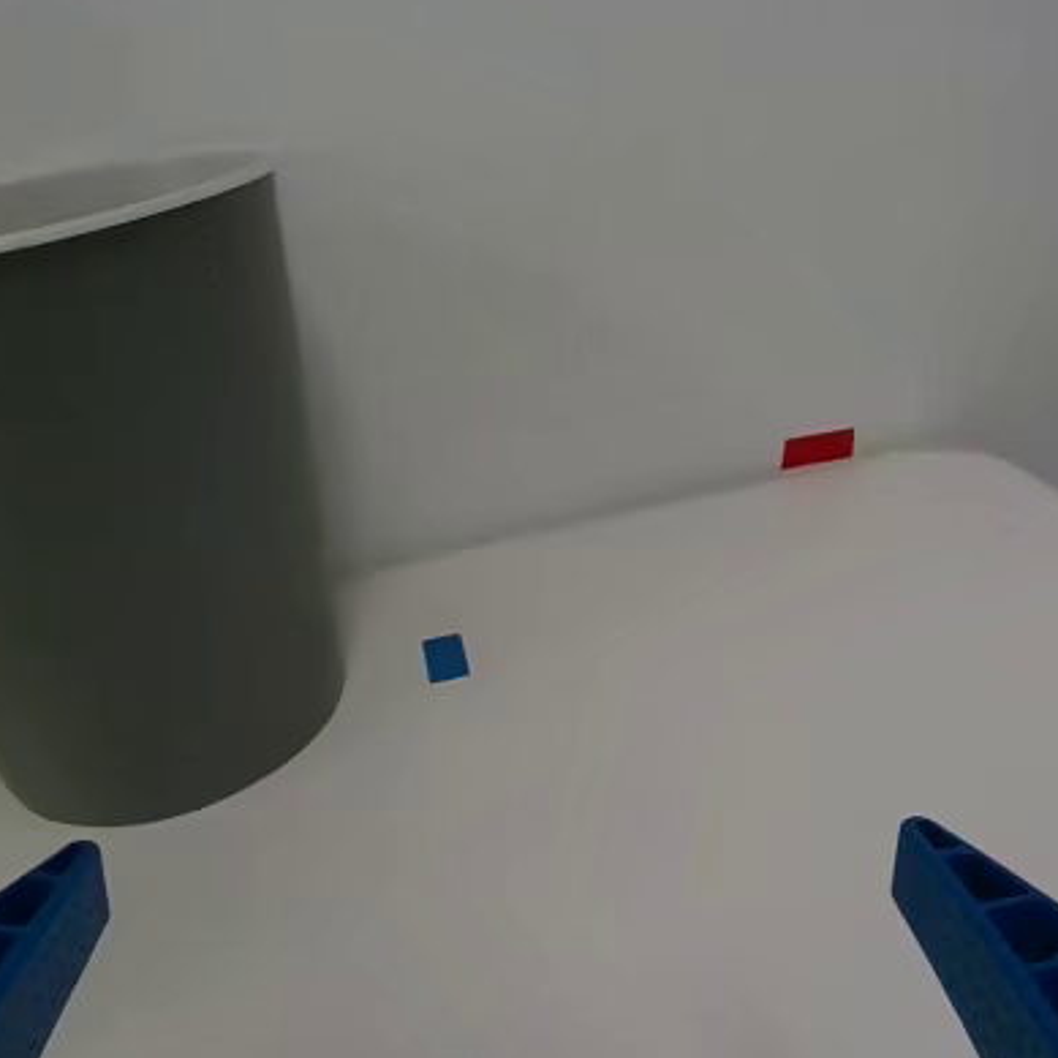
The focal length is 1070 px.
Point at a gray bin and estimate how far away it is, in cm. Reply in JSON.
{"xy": [112, 496], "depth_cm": 35.6}
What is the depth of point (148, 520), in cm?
36.7
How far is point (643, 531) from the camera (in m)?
0.587
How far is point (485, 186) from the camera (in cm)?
51.6
